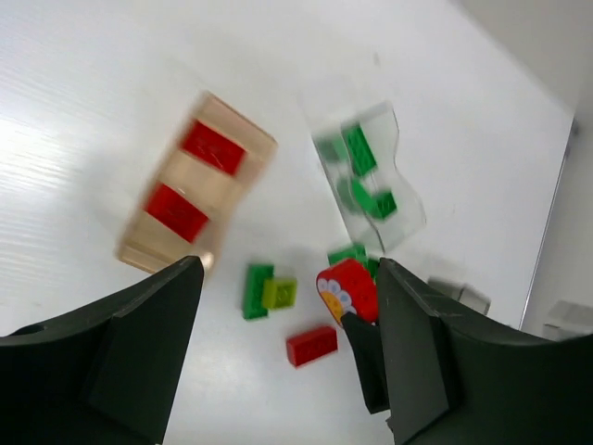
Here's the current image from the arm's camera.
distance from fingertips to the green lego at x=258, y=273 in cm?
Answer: about 26.5 centimeters
